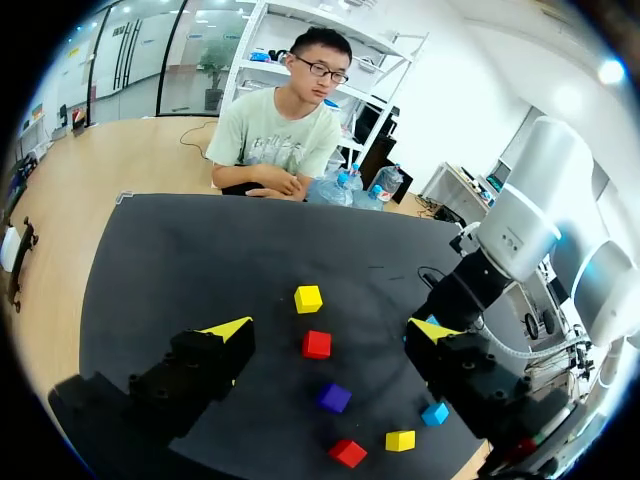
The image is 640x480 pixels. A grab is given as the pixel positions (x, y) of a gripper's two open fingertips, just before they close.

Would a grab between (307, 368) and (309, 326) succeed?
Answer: Yes

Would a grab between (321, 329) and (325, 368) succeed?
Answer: Yes

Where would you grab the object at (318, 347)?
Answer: [[297, 365], [329, 331]]

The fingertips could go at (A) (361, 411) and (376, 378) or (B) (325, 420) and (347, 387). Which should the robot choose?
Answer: B

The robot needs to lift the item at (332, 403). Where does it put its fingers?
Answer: [[304, 384], [351, 411]]

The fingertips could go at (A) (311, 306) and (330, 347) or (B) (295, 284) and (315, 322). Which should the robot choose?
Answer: B

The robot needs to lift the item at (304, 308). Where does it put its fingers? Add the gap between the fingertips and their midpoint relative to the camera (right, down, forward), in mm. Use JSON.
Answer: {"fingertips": [[302, 281], [310, 325]], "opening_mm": 73, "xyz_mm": [-35, 86, 303]}

